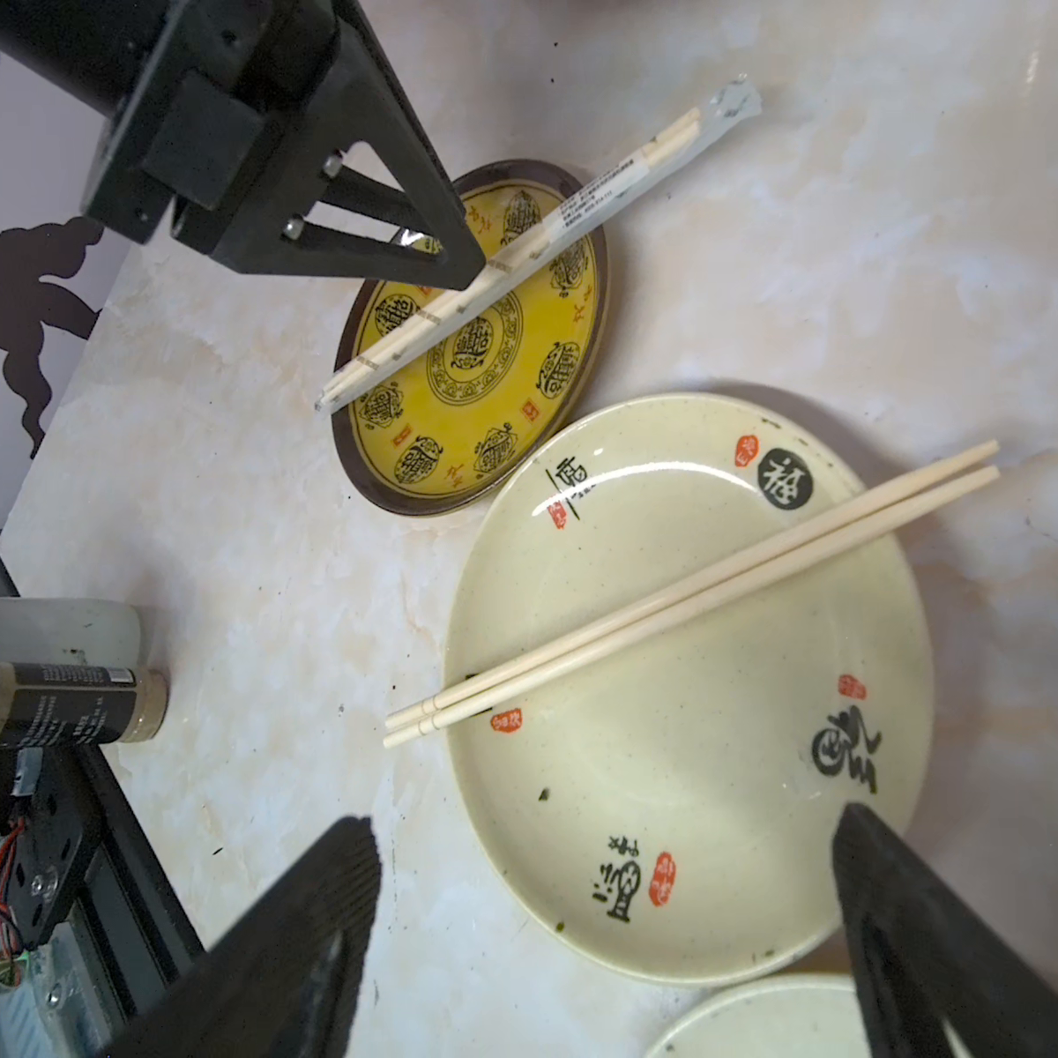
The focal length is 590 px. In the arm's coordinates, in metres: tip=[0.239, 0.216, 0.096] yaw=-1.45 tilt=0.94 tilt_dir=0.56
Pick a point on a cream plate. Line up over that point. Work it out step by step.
Cream plate: pixel (661, 780)
Going straight down, the gripper lands at: (752, 808)
Error right in the picture ≈ -0.026 m
Error up in the picture ≈ 0.006 m
Picture right, in the arm's axes = (cos(yaw), sin(yaw)) = (cos(-1.45), sin(-1.45)) = (0.121, -0.993)
Picture up, in the arm's axes = (-sin(yaw), cos(yaw)) = (0.993, 0.121)
Move = error right × picture right + error up × picture up = -0.026 × (0.121, -0.993) + 0.006 × (0.993, 0.121) = (0.003, 0.027) m
Goal = tip + move = (0.239, 0.216) + (0.003, 0.027) = (0.242, 0.243) m
Length of the move = √(0.003² + 0.027²) = 0.027 m
Lined up to begin with (within 0.02 m)? 0.027 ≥ 0.02, so no
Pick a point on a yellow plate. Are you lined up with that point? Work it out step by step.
Yellow plate: pixel (432, 438)
Going straight down, the gripper lands at: (752, 808)
Error right in the picture ≈ -0.130 m
Error up in the picture ≈ 0.133 m
Picture right, in the arm's axes = (cos(yaw), sin(yaw)) = (cos(-1.45), sin(-1.45)) = (0.121, -0.993)
Picture up, in the arm's axes = (-sin(yaw), cos(yaw)) = (0.993, 0.121)
Move = error right × picture right + error up × picture up = -0.130 × (0.121, -0.993) + 0.133 × (0.993, 0.121) = (0.116, 0.145) m
Goal = tip + move = (0.239, 0.216) + (0.116, 0.145) = (0.355, 0.361) m
Length of the move = √(0.116² + 0.145²) = 0.186 m
Lined up (within 0.02 m)? 0.186 ≥ 0.02, so no
